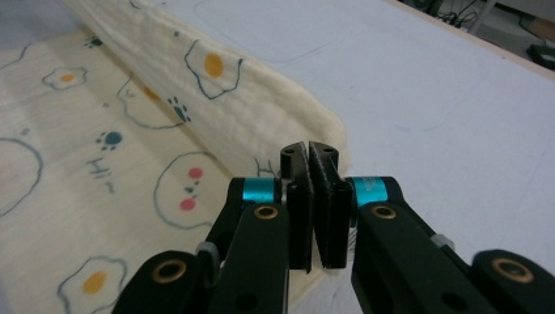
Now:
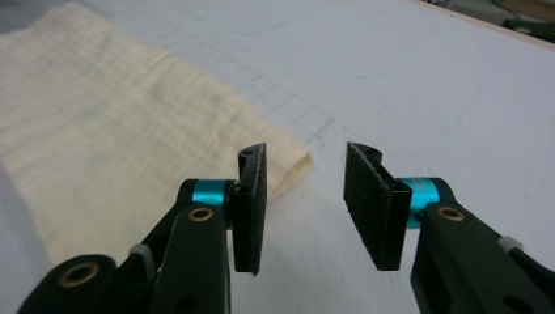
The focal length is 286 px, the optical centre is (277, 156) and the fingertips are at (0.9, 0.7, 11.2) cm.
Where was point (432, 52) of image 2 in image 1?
[484, 103]
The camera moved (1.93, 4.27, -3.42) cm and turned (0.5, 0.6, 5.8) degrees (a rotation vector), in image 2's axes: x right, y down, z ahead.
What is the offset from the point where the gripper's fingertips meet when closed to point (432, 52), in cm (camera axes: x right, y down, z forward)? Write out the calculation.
Same point in image 1: (484, 103)
Lens distortion: small
Without the rotation = (484, 103) rotated by (-0.5, -0.6, -5.8) degrees = (473, 86)
Disparity in x = 473 - 432 = 41 px
Pixels from centre = 473 - 277 = 196 px
Depth = (focal length · move right - pixels from centre · move ahead) / disparity = (286 · 1.93 - 196 · (-3.42)) / 41 = (551.98 - (-670.32)) / 41 = 1222.3 / 41 = 29.8 cm
Right of the camera ≈ 16.4 cm
Down from the camera ≈ -10.9 cm
Offset = (right, down, depth) - fingertips = (16.4, -10.9, 29.8) - (0.9, 0.7, 11.2) = (15.5, -11.6, 18.6) cm
Between the fingers? no
